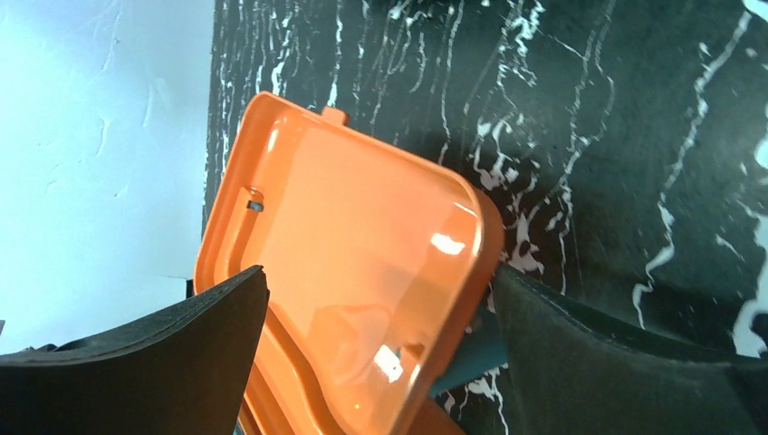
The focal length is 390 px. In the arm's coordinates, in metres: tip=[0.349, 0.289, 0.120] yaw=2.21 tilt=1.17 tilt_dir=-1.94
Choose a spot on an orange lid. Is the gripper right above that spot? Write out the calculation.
Orange lid: at (369, 230)
Spot straight below the gripper: (436, 266)
Error right in the picture ≈ -0.045 m
Error up in the picture ≈ 0.015 m
Picture right, in the arm's axes = (cos(yaw), sin(yaw)) = (cos(2.21), sin(2.21)) = (-0.597, 0.803)
Picture up, in the arm's axes = (-sin(yaw), cos(yaw)) = (-0.803, -0.597)
Move = error right × picture right + error up × picture up = -0.045 × (-0.597, 0.803) + 0.015 × (-0.803, -0.597) = (0.015, -0.045) m
Target = tip + move = (0.349, 0.289) + (0.015, -0.045) = (0.364, 0.244) m
Length of the move = √(0.015² + (-0.045)²) = 0.047 m
Lined up (within 0.02 m)? 0.047 ≥ 0.02, so no
